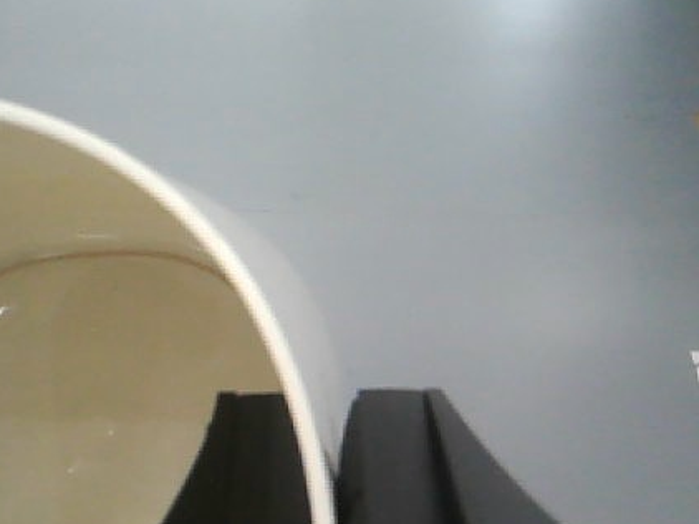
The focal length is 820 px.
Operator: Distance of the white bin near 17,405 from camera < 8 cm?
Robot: No.
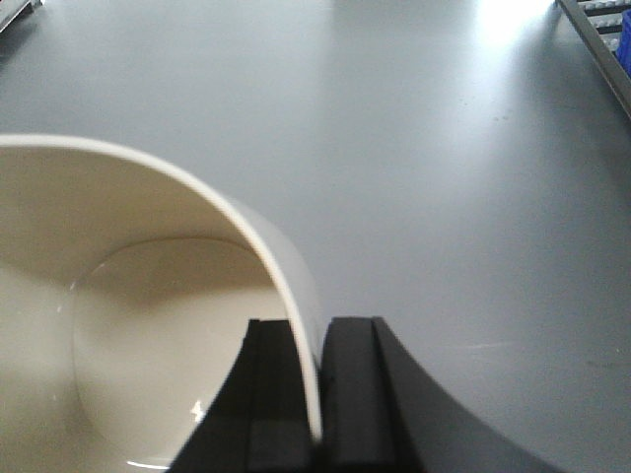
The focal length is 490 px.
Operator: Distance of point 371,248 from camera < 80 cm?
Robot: No.
